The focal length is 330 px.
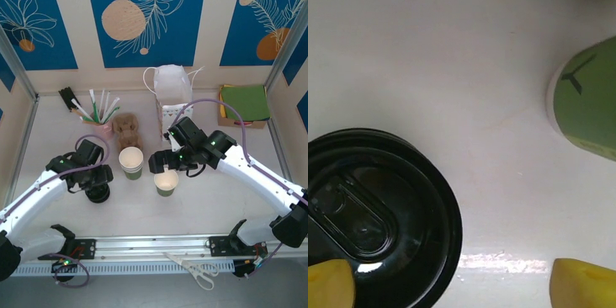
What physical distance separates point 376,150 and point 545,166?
0.122 meters

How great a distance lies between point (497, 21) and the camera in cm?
20.0

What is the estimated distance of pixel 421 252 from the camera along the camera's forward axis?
6.22 inches

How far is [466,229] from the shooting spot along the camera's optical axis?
0.700 feet

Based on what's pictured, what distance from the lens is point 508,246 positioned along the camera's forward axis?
22.4 centimetres

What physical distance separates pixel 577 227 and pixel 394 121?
0.479 feet

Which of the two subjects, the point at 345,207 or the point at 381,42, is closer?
the point at 345,207

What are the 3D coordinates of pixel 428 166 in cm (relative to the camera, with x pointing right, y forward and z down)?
(-1.5, 14.6, 0.5)

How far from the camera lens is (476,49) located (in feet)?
0.654

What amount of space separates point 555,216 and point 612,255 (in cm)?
5.9

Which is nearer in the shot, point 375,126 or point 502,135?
point 375,126

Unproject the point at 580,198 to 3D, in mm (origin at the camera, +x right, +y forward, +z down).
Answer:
(82, 233, 31)

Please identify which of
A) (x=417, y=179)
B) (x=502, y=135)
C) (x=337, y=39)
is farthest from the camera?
(x=502, y=135)

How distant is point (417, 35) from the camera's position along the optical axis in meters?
0.189

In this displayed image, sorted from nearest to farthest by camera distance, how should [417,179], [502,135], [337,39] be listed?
[417,179]
[337,39]
[502,135]

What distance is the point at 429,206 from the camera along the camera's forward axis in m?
0.149

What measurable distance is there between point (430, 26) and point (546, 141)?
10.3cm

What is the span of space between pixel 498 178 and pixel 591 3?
0.128 metres

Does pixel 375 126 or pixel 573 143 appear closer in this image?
pixel 375 126

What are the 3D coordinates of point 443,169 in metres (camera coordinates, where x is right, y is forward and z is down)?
(-0.011, 0.204, 0.010)

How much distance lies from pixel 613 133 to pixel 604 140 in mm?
12

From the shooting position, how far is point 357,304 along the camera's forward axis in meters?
0.151

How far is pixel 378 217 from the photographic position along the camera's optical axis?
0.513ft
